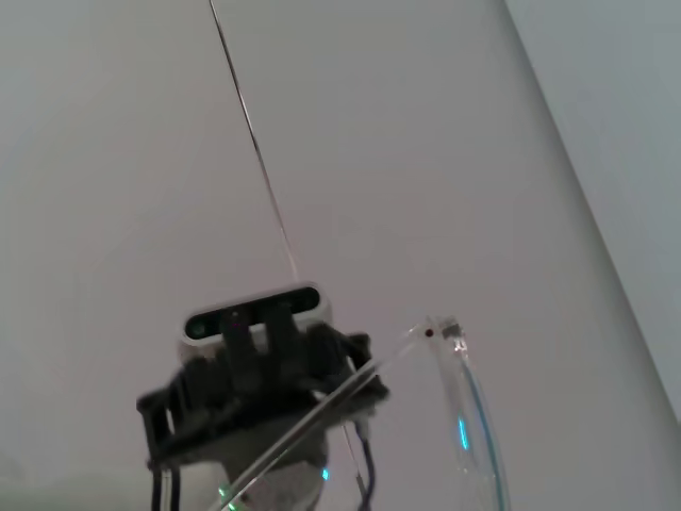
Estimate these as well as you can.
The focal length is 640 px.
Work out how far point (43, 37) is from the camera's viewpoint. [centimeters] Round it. 74cm
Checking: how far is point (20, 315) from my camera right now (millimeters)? 698mm
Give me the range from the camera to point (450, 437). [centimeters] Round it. 74cm
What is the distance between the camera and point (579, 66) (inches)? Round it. 27in
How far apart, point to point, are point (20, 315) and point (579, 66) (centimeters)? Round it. 65cm
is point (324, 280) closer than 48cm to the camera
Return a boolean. false
